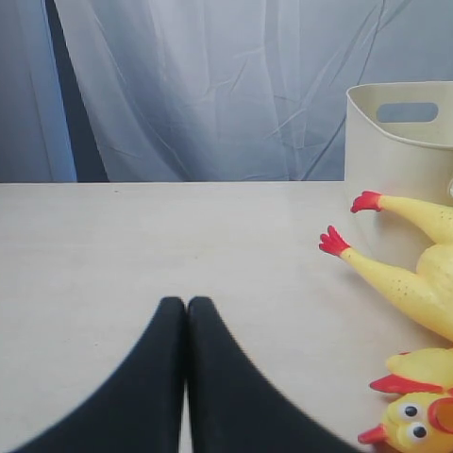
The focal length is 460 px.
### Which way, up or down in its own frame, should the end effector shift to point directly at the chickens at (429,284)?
Down.

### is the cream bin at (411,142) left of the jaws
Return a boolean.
False

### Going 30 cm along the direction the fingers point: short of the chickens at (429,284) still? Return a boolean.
False

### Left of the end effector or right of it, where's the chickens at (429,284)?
Right.

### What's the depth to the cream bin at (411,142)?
39.4 cm.

